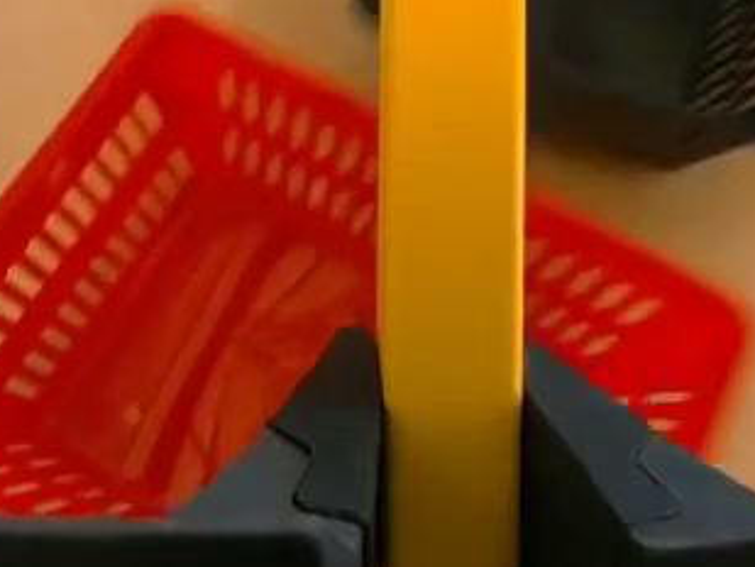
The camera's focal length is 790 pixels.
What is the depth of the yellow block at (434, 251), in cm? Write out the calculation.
True size ≈ 1.4 cm
Endpoints: (379, 251), (521, 251)
Apparent size = 521 − 379 = 142 px
Depth = focal length × true size ÷ apparent size = 790 × 1.4 ÷ 142 = 7.8 cm
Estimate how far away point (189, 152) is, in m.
0.222
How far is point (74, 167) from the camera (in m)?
0.189
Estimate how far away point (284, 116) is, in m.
0.205
